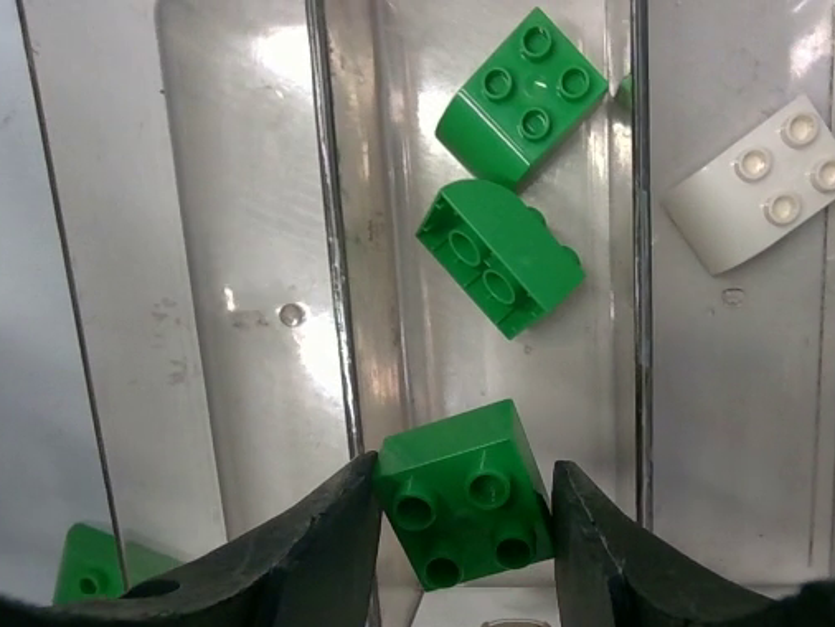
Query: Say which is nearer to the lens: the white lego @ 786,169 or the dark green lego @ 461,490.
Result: the dark green lego
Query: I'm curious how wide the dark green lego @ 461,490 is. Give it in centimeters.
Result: 3.2 cm
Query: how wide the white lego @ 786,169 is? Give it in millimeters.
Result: 31 mm
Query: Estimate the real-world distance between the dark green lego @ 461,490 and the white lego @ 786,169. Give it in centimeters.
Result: 14.1 cm
